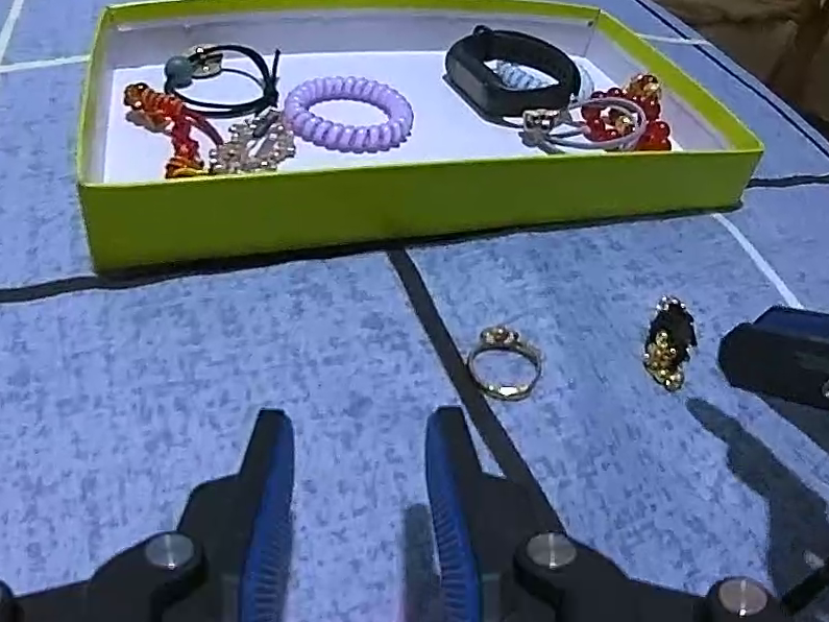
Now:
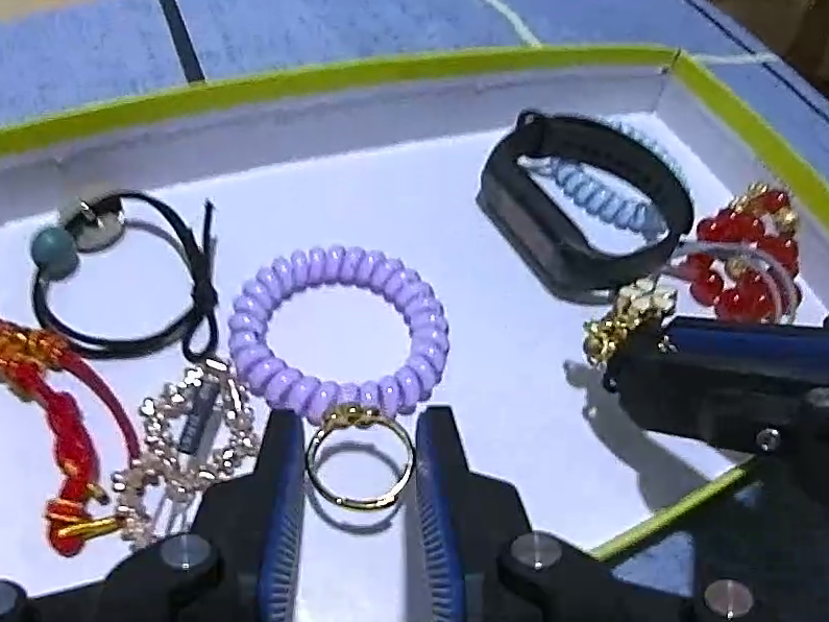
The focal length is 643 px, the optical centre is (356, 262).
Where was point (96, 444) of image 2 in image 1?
[199, 143]
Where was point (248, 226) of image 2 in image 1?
[300, 71]
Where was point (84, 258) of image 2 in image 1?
[195, 80]
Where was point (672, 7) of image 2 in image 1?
[624, 5]
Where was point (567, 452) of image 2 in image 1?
hidden
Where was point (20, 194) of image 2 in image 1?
[156, 44]
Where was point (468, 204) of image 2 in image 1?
[437, 77]
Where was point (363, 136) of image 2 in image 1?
[374, 39]
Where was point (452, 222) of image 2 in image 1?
[425, 84]
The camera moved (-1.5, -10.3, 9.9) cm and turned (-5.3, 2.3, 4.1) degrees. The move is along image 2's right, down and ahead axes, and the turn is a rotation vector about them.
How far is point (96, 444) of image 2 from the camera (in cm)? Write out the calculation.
Match in image 1: (199, 143)
Lens distortion: too large to triangulate
Estimated depth: about 13.5 cm
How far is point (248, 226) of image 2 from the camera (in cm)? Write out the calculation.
Match in image 1: (300, 71)
Lens distortion: small
Corrected for the turn = (300, 71) rotated by (5.3, -2.3, -4.1) degrees = (255, 9)
Shift in y = 9 - 226 = -217 px
Pixels from centre = 9 - 262 = -253 px
Depth = (focal length * move down - pixels from centre * move ahead) / shift = (643 * (-10.3) - (-253) * 9.9) / (-217) = (-6622.9 - (-2504.7)) / (-217) = -4118.2 / (-217) = 19.0 cm
